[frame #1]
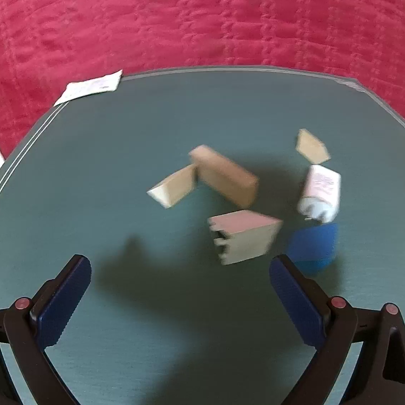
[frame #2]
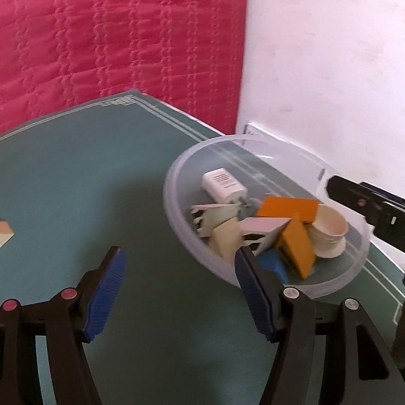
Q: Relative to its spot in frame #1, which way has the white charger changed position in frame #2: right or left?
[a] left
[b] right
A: [a]
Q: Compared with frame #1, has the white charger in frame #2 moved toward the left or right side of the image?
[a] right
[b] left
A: [b]
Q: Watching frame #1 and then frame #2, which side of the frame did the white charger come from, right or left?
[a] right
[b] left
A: [a]
